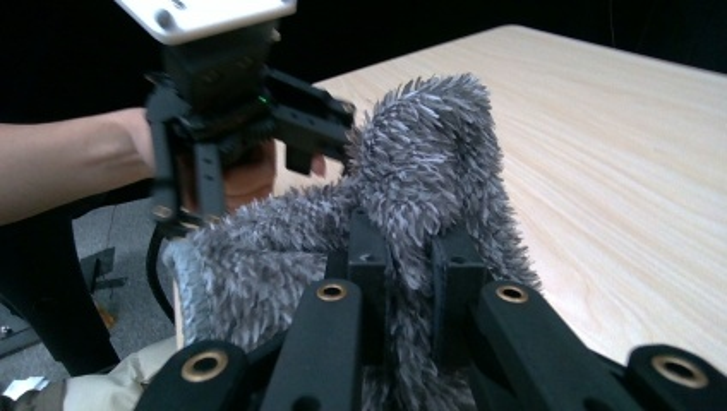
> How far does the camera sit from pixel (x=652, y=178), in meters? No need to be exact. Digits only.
0.30
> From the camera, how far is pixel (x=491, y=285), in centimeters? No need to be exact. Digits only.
7
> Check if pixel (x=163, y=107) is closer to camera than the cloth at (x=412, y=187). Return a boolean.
False
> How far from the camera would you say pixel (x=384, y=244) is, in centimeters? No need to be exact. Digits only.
8
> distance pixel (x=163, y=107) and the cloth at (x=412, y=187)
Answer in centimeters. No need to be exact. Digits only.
16
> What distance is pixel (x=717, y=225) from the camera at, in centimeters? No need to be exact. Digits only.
26
